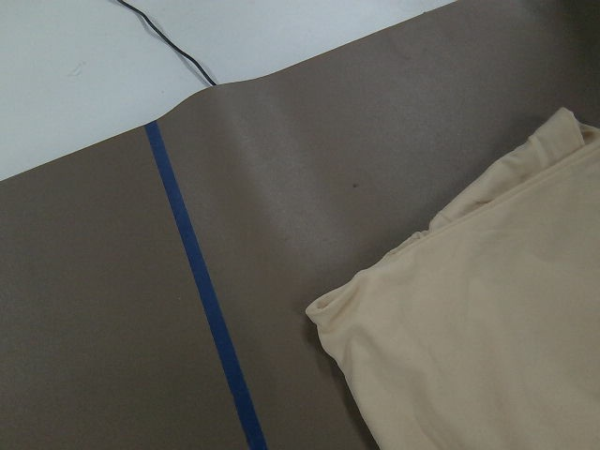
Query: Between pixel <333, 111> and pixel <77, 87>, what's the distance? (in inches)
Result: About 13.0 inches, straight-line.
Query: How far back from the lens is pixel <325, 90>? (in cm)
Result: Looks like 33.6 centimetres.
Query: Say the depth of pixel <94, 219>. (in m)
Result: I'd say 0.315 metres.
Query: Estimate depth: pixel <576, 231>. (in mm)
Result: About 279 millimetres.
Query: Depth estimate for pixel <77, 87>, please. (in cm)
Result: Its depth is about 49.3 centimetres.
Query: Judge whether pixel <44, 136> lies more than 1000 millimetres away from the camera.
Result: Nope
